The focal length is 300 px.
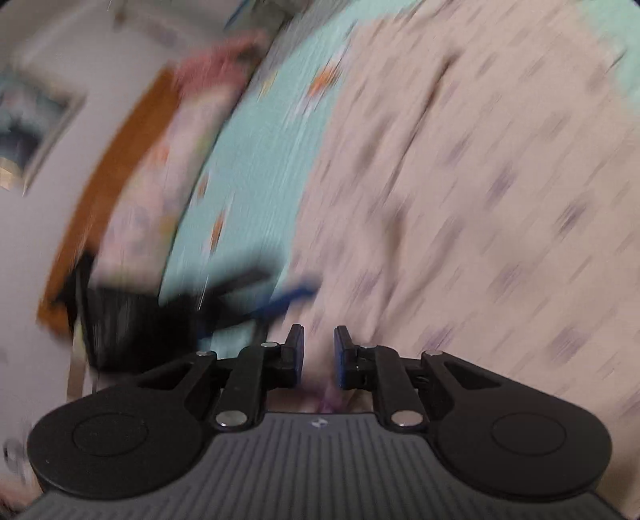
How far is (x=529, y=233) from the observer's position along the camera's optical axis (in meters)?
0.110

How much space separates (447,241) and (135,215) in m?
0.963

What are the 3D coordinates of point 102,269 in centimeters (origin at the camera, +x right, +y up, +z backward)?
(-68.8, -2.7, -75.5)

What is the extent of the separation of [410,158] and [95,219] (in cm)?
153.6

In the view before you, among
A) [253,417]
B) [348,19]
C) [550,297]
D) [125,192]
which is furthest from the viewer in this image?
[125,192]

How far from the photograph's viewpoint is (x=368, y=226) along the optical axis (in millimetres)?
196

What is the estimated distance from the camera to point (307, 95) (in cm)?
43.9

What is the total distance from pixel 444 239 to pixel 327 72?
0.403 metres

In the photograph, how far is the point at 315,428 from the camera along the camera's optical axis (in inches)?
2.12

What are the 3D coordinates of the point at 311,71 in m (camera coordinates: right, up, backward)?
(-0.018, 0.361, -0.486)

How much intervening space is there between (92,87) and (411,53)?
2.096 meters

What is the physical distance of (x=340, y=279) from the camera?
0.199m

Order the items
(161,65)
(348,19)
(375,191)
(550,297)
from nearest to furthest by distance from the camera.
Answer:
(550,297) < (375,191) < (348,19) < (161,65)

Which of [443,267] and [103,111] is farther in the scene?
[103,111]

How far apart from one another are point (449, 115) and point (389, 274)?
11.6 cm

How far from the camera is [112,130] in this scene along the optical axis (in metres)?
1.357

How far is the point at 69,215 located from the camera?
1.151 metres

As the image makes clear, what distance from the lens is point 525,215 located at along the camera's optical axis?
0.114 metres

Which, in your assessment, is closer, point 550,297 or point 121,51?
point 550,297

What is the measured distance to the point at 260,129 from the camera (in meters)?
0.578

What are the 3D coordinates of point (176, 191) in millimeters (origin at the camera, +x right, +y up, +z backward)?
(-492, 237, -912)

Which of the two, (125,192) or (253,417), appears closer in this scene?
(253,417)

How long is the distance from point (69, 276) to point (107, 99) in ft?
4.344
